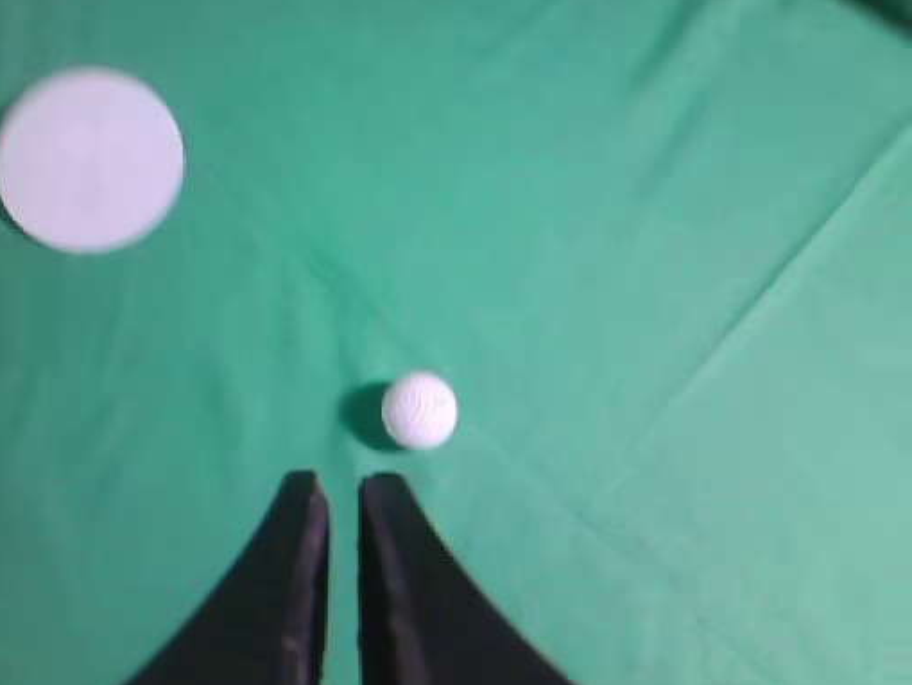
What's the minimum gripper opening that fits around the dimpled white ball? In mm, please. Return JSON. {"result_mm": 39}
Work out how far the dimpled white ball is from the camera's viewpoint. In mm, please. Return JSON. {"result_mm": 460}
